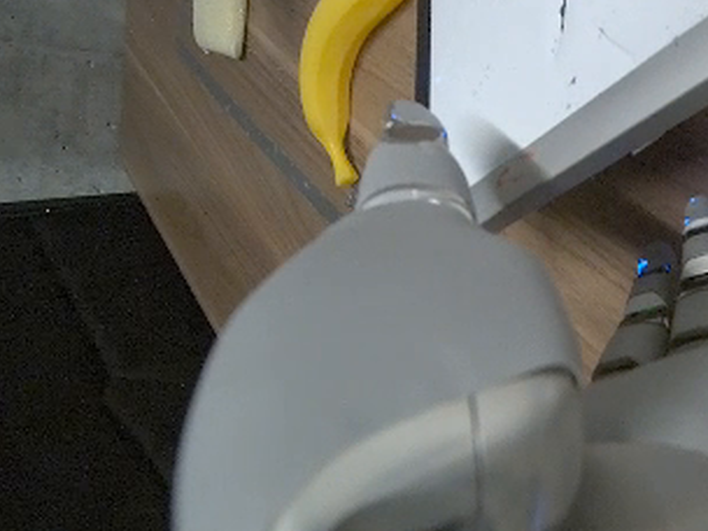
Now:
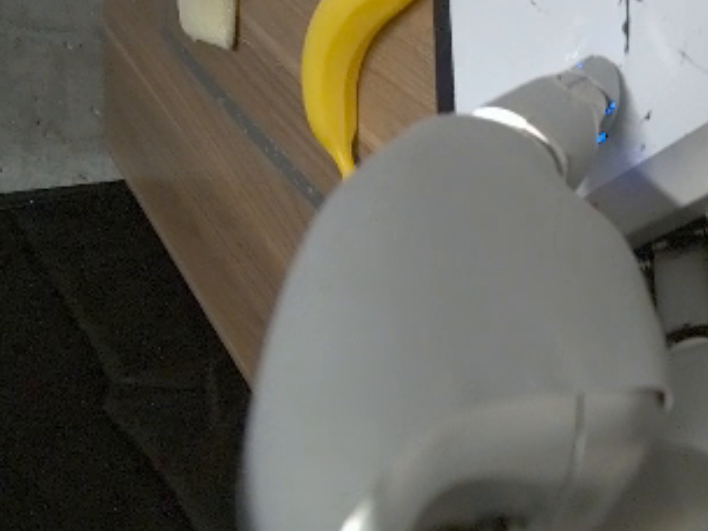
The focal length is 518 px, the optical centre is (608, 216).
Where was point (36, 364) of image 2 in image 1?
[41, 356]
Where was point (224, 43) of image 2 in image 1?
[233, 52]
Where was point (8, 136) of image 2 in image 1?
[29, 148]
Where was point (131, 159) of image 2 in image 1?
[143, 171]
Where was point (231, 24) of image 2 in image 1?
[240, 35]
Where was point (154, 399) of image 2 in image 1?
[152, 392]
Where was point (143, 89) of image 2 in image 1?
[157, 103]
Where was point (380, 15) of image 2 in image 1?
[371, 16]
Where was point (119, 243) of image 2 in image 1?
[127, 249]
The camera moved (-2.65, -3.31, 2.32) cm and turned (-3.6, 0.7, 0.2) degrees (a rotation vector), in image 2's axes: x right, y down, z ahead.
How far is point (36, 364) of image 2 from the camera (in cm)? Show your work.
Same point in image 1: (41, 356)
Lens distortion: small, but non-square pixels can throw off triangulation
Estimated depth ~ 52.1 cm
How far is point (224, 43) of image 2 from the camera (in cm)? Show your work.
Same point in image 1: (233, 52)
Lens distortion: small, but non-square pixels can throw off triangulation
Estimated depth ~ 47.8 cm
